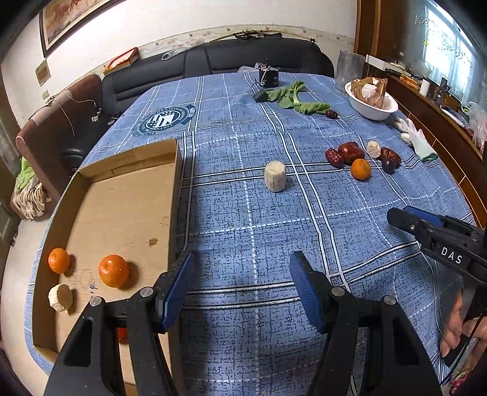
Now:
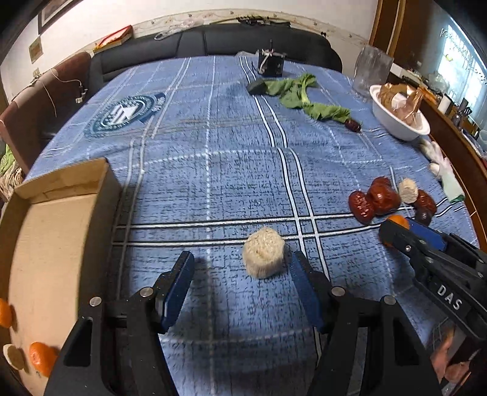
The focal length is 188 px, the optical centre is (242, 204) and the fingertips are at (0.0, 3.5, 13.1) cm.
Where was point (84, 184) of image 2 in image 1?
[154, 157]
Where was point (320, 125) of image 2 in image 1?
[306, 116]
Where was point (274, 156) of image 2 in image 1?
[276, 135]
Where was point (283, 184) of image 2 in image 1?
[283, 149]
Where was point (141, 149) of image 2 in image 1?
[192, 137]
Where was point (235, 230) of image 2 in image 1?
[258, 172]
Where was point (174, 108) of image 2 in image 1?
[205, 114]
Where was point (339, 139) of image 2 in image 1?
[319, 123]
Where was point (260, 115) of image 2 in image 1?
[265, 114]
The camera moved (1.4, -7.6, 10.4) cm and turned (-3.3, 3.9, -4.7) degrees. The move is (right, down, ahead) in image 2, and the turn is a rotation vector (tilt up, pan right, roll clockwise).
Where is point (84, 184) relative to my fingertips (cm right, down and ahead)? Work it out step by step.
In image 1: (154, 157)
Lens distortion: too large to triangulate
Depth by eye ≈ 13.9 cm
Right of the camera ≈ -16.1 cm
Down from the camera ≈ -2.1 cm
From the fingertips = (right, down, depth) - fingertips = (-16.1, -2.1, 13.9) - (0.0, 3.5, 13.1) = (-16.1, -5.6, 0.8) cm
Is that point where the fingertips would close? no
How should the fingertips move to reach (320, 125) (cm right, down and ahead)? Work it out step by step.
In image 1: (306, 116)
Lens distortion: too large to triangulate
Depth by eye ≈ 22.2 cm
Right of the camera ≈ 10.5 cm
Down from the camera ≈ -10.8 cm
From the fingertips = (right, down, depth) - fingertips = (10.5, -10.8, 22.2) - (0.0, 3.5, 13.1) = (10.5, -14.3, 9.1) cm
Is that point where the fingertips would close? no
